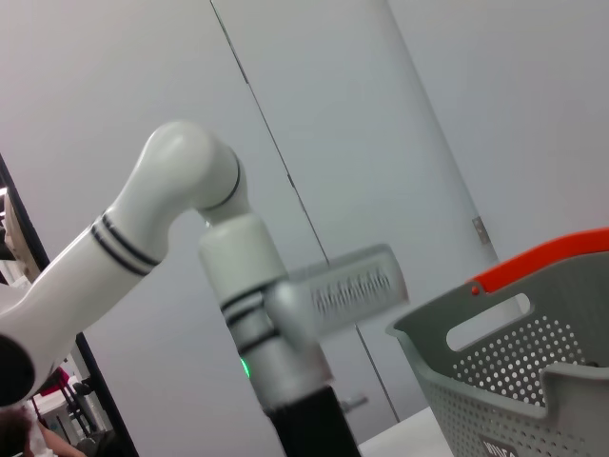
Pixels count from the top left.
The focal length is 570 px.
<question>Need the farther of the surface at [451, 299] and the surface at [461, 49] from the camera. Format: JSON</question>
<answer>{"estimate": "surface at [461, 49]"}</answer>
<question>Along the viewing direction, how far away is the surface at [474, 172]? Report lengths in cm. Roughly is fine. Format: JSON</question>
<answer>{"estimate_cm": 92}</answer>
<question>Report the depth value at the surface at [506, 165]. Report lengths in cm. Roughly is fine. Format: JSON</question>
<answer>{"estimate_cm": 85}</answer>
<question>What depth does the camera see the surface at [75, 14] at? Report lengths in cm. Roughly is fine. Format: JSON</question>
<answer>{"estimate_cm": 96}</answer>
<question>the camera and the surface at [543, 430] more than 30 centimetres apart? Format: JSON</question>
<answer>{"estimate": true}</answer>
